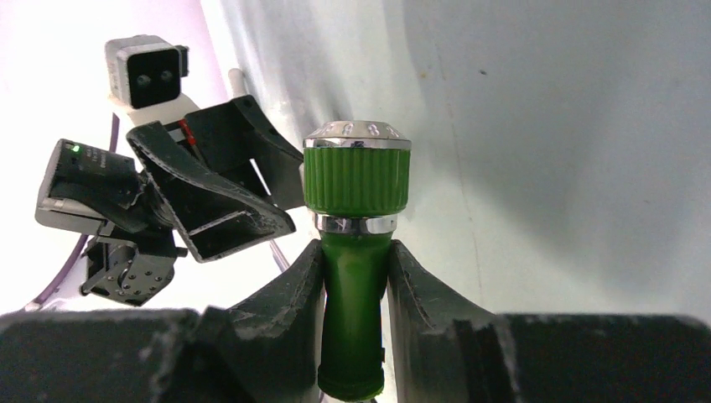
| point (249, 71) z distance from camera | 43.5 cm |
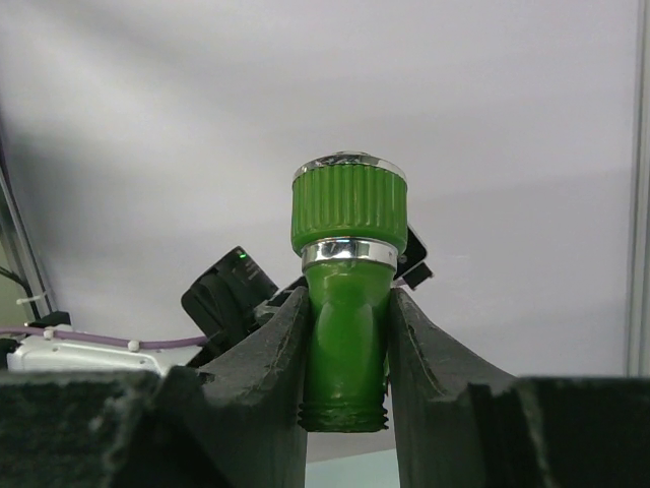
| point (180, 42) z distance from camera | 65.0 cm |
